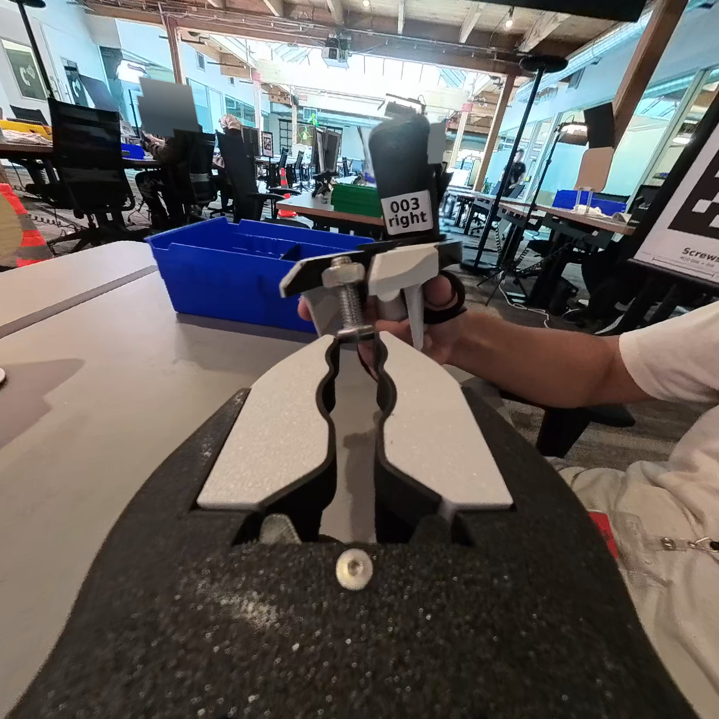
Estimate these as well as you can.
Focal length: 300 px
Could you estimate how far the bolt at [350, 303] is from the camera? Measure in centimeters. about 13.0 centimeters
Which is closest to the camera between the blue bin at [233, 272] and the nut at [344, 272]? the nut
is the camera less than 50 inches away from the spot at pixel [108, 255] yes
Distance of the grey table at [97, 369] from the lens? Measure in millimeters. about 314 millimeters
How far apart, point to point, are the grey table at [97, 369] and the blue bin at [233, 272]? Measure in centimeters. about 18.1 centimeters
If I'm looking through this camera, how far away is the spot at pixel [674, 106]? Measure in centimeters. about 381.2 centimeters
